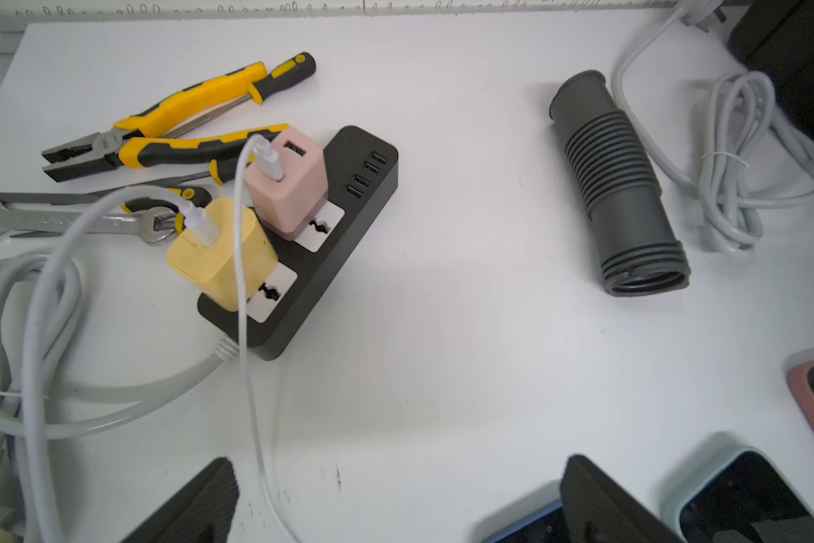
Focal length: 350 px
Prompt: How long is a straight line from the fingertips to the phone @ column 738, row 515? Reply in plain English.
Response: Straight-line range from the fingertips to the phone @ column 738, row 515: 0.216 m.

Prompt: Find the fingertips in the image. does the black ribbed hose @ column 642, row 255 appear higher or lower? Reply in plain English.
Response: The black ribbed hose @ column 642, row 255 is higher in the image.

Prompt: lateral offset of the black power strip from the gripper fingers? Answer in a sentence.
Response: The lateral offset of the black power strip from the gripper fingertips is 0.028 m to the left.

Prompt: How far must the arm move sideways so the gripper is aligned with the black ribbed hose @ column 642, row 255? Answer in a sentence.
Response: The arm's lateral step to align the jaws with the black ribbed hose is 0.151 m to the right.

